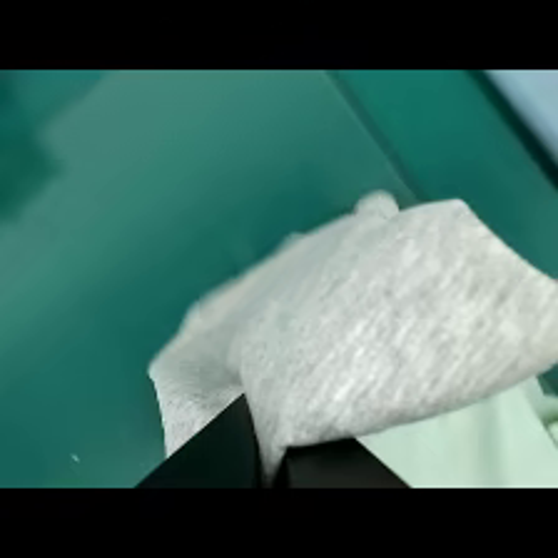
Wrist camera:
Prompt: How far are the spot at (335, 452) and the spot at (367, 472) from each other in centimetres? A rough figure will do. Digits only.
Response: 1

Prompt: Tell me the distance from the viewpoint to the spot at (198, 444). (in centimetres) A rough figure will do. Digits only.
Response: 12

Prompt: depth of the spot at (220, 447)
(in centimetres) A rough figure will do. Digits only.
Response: 12

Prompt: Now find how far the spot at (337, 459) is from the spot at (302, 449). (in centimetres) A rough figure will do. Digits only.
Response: 1

